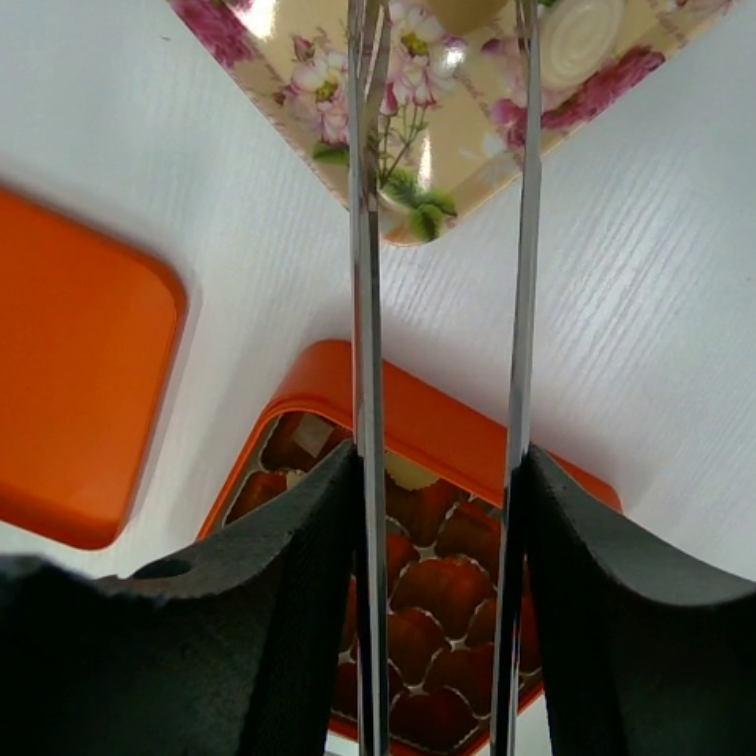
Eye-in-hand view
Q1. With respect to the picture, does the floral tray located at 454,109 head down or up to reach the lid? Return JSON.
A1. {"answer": "down"}

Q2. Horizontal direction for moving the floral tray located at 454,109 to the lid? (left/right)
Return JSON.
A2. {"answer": "left"}

